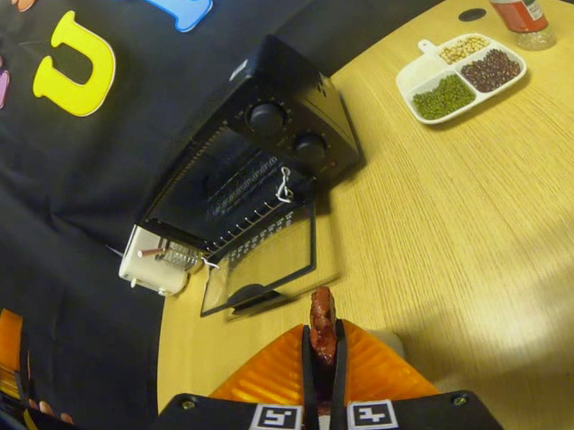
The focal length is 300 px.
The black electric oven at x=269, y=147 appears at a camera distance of 33.9 cm.
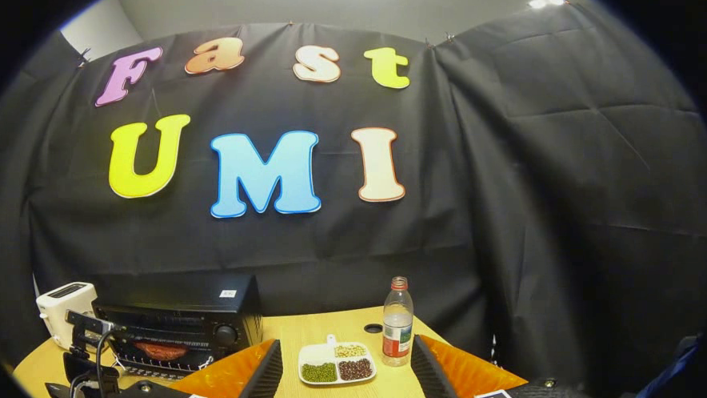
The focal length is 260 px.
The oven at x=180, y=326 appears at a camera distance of 33.0 cm.
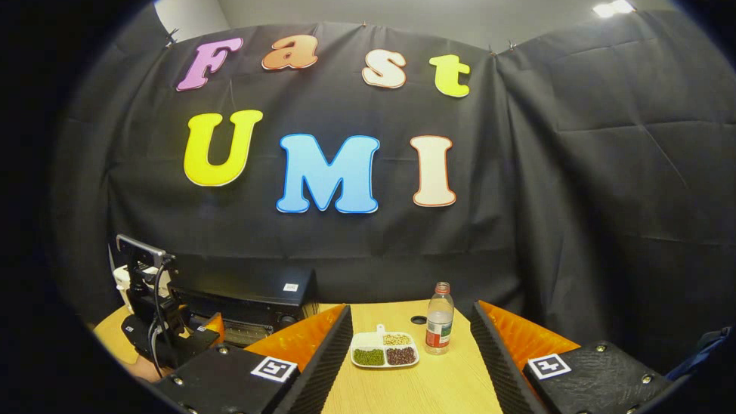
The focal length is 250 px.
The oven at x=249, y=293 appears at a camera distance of 44.2 cm.
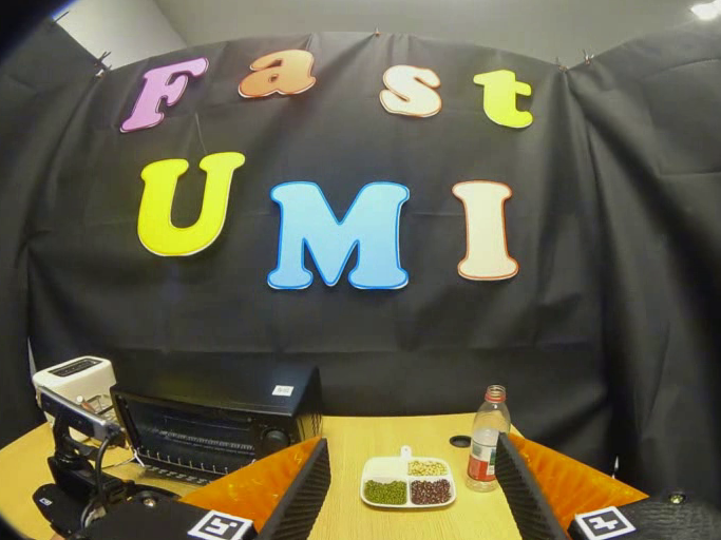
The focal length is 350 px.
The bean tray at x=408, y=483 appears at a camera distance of 44.5 cm.
